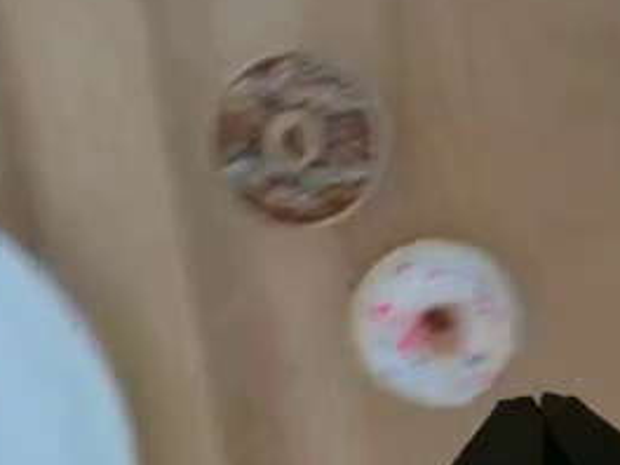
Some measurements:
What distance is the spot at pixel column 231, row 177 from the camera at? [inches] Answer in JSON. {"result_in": 8.5}
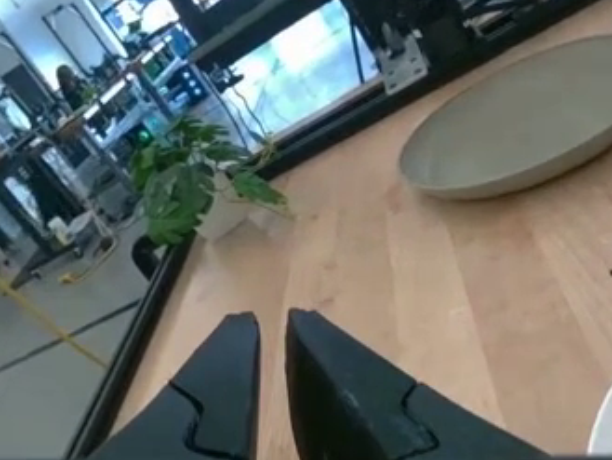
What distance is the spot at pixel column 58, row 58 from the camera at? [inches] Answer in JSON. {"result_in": 157.9}
